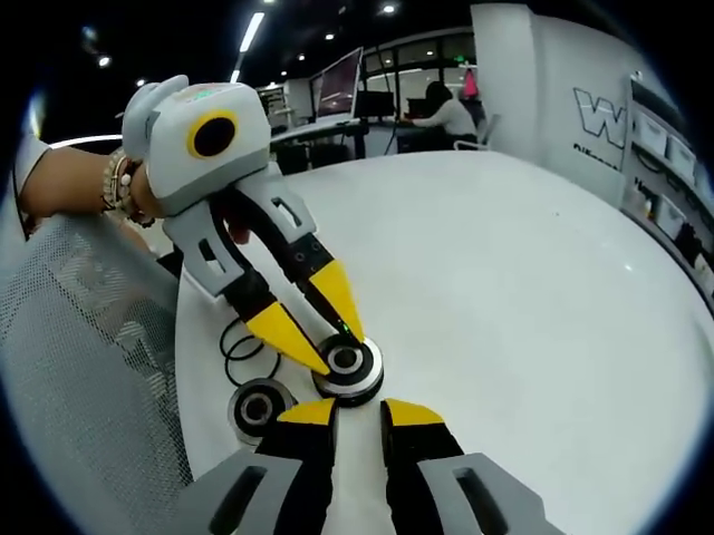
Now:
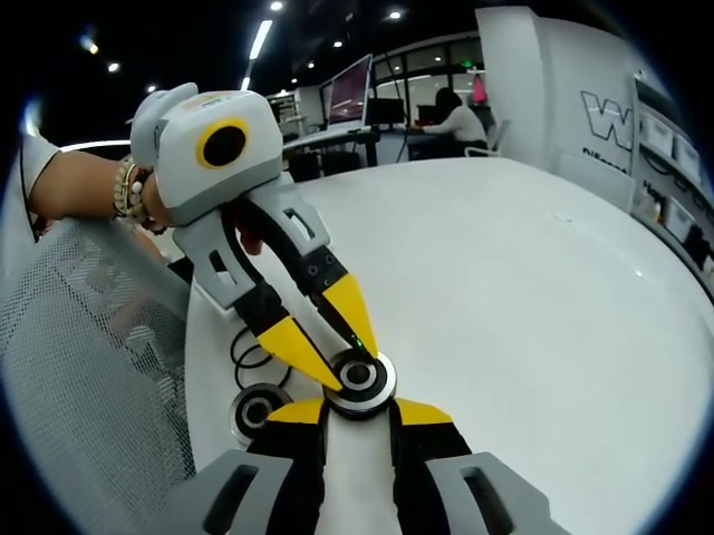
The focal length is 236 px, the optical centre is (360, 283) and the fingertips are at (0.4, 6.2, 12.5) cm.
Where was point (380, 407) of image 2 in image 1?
[367, 391]
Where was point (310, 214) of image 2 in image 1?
[297, 203]
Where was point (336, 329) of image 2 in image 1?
[323, 315]
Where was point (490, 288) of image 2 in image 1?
[478, 279]
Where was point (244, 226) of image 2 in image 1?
[232, 216]
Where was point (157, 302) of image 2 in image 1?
[147, 298]
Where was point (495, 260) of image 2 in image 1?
[484, 252]
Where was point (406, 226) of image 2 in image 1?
[394, 217]
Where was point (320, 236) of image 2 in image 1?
[307, 224]
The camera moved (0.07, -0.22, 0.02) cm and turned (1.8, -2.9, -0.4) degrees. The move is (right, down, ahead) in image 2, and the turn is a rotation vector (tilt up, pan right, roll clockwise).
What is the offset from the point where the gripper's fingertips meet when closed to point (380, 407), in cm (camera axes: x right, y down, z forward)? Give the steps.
In image 1: (367, 391)
Lens distortion: small
With the camera's turn undone = (367, 391) rotated by (-1.8, 2.9, 0.4) degrees = (378, 401)
Shift in y = 401 - 407 = -6 px, too small to triangulate
Depth by eye ≈ 11.3 cm
Right of the camera ≈ 1.1 cm
Down from the camera ≈ 6.6 cm
Offset = (right, down, depth) - fingertips = (1.1, 6.6, 11.3) - (0.4, 6.2, 12.5) = (0.7, 0.4, -1.2) cm
Would closing now pinch that exact spot? yes
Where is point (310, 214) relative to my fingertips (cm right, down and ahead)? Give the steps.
In image 1: (297, 203)
Lens distortion: small
With the camera's turn undone = (297, 203) rotated by (-1.8, 2.9, 0.4) degrees = (311, 212)
Shift in y = 212 - 214 = -2 px, too small to triangulate
Depth by eye ≈ 13.5 cm
Right of the camera ≈ -3.0 cm
Down from the camera ≈ -4.1 cm
Offset = (right, down, depth) - fingertips = (-3.0, -4.1, 13.5) - (0.4, 6.2, 12.5) = (-3.4, -10.3, 1.0) cm
Would closing now pinch that exact spot? no
